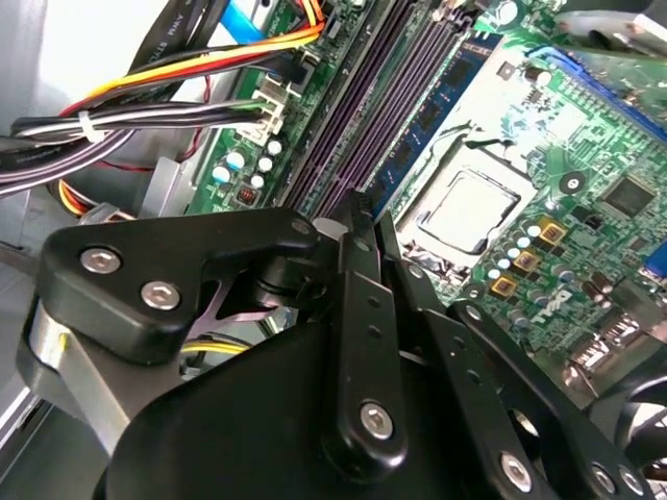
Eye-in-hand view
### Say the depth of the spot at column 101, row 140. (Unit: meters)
0.132 meters.

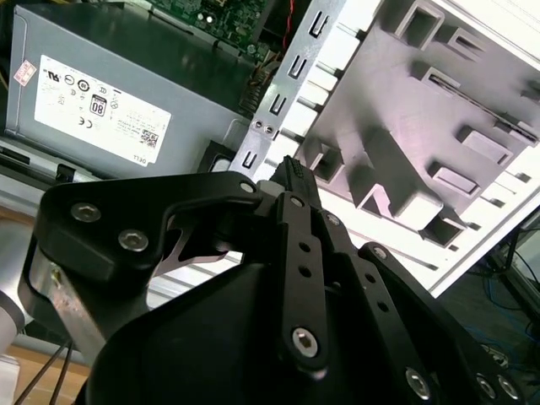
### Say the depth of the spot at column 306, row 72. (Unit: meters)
0.171 meters.

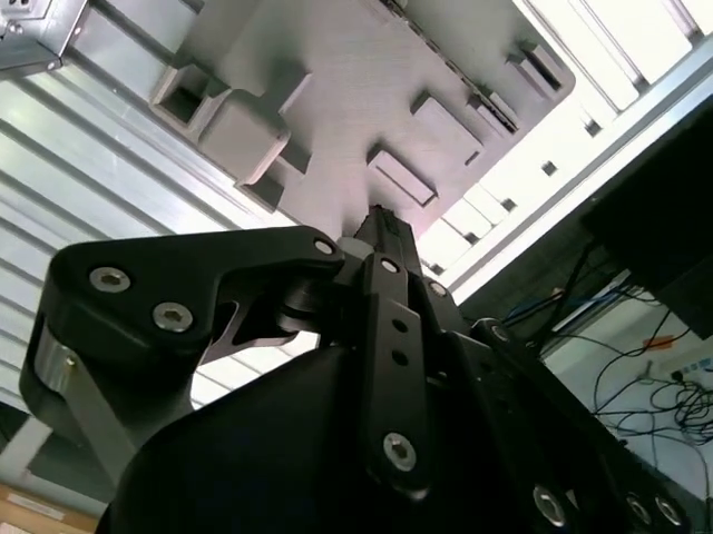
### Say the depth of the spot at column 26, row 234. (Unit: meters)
0.365 meters.

